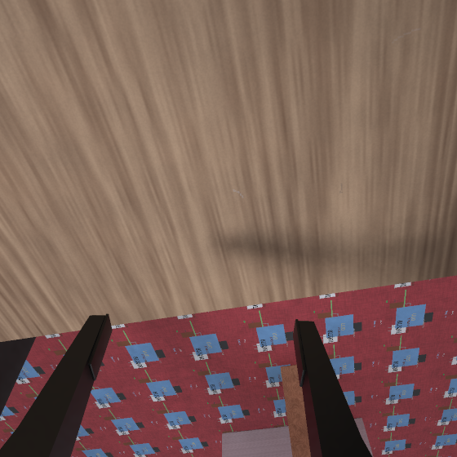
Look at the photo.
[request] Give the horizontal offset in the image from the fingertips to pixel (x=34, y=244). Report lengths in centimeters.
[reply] Left 8.5 centimeters
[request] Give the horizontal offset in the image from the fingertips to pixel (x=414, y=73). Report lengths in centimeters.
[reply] Right 7.7 centimeters
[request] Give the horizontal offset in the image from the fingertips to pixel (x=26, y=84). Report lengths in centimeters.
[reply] Left 6.6 centimeters
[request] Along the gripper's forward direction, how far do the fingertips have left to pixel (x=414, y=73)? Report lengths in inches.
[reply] 2.3 inches
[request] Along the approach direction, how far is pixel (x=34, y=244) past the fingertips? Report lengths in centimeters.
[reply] 5.3 centimeters
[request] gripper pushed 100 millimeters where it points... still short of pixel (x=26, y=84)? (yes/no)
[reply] No
